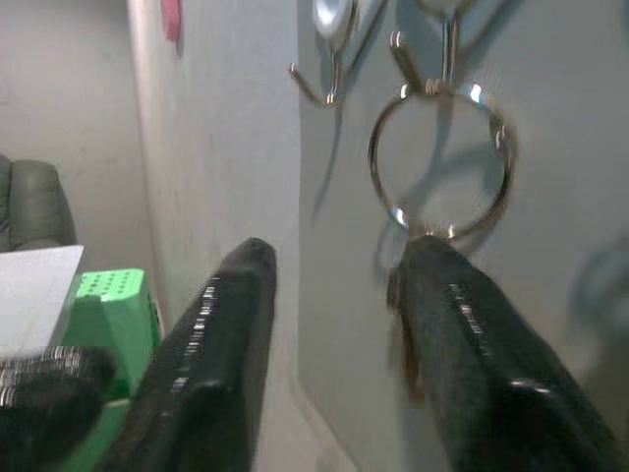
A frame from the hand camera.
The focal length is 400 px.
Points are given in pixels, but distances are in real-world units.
Give me the direct distance from the spot at (351, 54) to the spot at (321, 226).
6.8 centimetres
depth from camera for the spot at (547, 132)
7.6 centimetres
From where this photo was taken, how far away is the spot at (613, 201)?
6.6 centimetres
Distance from camera: which is greater, the spot at (534, 272) or the spot at (396, 408)?
the spot at (396, 408)
Depth of the spot at (351, 54) from the viewer?
13.6 centimetres
Calculate the distance from the spot at (613, 201) to the spot at (313, 218).
12.2 centimetres
what's the real distance the spot at (547, 132) to the spot at (534, 272)
2.7 centimetres
Find the distance between the spot at (313, 218) and the camera.
17.8 centimetres
